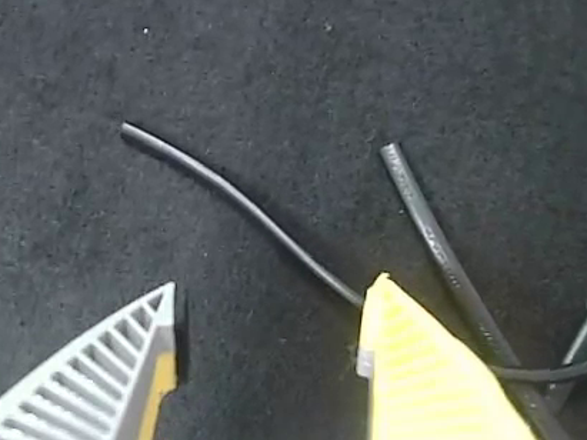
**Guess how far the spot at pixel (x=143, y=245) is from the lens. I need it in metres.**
Estimated at 0.156 metres.

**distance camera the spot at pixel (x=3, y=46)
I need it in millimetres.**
158 millimetres, roughly.

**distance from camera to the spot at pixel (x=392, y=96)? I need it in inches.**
6.2 inches, roughly.

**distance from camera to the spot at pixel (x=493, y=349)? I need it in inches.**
I'd estimate 6.1 inches.

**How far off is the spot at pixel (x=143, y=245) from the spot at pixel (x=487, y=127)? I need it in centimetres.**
That's roughly 8.6 centimetres.

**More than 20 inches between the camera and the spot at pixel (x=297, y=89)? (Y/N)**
N

